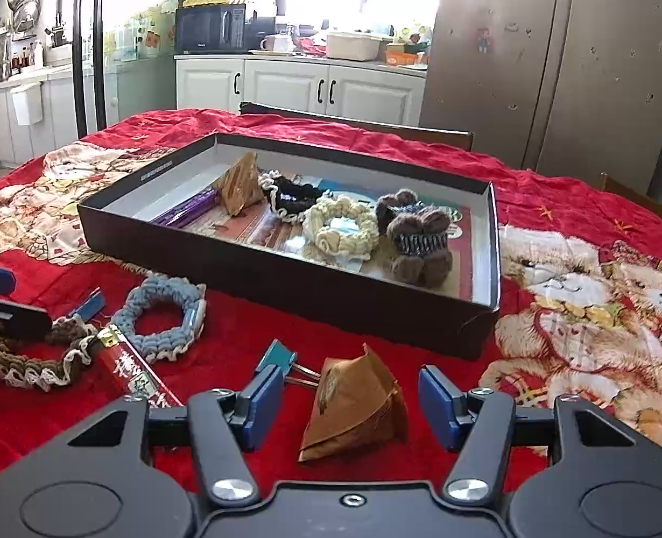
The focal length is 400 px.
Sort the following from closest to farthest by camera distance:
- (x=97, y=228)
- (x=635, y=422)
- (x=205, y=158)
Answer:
(x=635, y=422) < (x=97, y=228) < (x=205, y=158)

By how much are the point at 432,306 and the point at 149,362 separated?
0.161m

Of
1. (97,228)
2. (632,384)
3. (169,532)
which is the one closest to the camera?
(169,532)

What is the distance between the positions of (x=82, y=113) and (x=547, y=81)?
1.947 meters

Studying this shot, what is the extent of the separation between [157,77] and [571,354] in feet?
7.777

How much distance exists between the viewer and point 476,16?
1063mm

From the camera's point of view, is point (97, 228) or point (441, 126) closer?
point (97, 228)

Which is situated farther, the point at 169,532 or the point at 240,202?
the point at 240,202

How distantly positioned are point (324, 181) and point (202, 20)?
1.880m

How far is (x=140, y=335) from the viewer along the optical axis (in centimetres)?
21.2

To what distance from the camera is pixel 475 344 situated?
217mm

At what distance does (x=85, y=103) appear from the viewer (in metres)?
1.557

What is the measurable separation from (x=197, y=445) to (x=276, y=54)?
195.4 centimetres

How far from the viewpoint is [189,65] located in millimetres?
1854

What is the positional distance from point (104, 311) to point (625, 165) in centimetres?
153.1

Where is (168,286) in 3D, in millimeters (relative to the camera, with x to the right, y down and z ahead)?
(-101, 11, 236)

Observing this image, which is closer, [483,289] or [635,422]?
[635,422]

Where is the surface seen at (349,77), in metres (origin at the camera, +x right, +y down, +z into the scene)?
(0.075, -0.857, 1.653)

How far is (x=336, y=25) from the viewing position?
1876 mm

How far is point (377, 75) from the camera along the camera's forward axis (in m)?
1.608

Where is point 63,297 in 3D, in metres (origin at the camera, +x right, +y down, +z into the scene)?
(-0.196, 0.020, 0.246)

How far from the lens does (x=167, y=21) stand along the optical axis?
5.947 ft

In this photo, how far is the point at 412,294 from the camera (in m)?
0.213
